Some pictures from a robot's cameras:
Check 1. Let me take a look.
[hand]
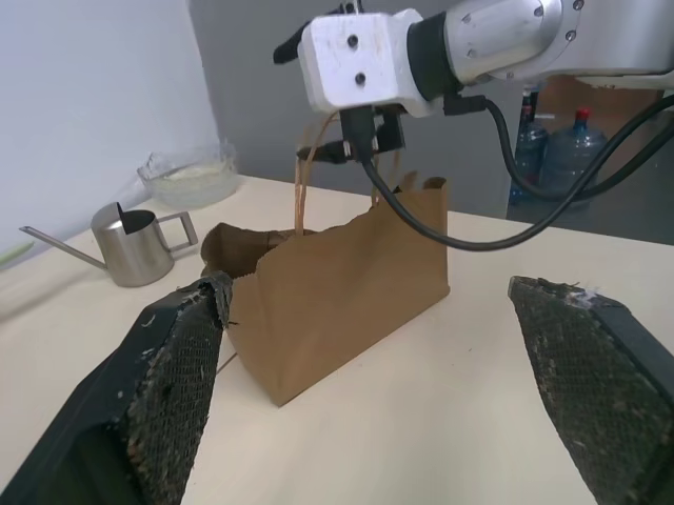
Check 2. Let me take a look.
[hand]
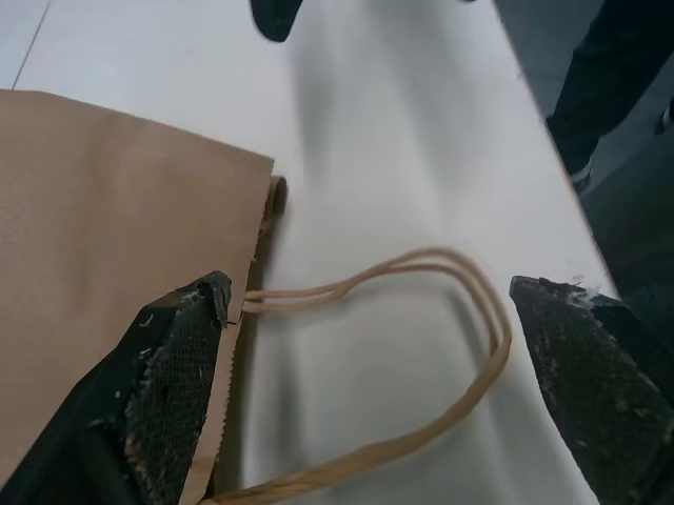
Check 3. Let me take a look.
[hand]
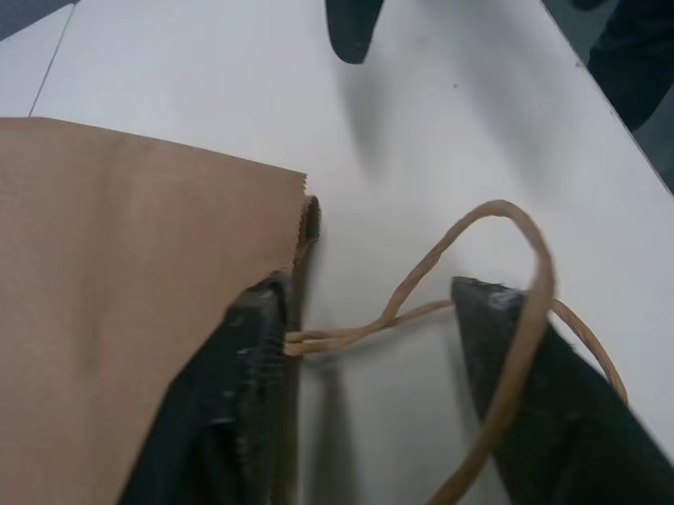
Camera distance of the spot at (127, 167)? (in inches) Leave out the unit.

5.1

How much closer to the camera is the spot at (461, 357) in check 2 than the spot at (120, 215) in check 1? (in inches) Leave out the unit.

12.3

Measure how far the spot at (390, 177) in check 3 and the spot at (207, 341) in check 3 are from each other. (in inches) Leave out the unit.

4.8

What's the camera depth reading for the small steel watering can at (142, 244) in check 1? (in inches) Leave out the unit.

18.6

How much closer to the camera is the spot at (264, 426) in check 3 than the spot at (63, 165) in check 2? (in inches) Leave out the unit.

2.9

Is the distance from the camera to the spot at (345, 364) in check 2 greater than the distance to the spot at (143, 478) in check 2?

Yes.

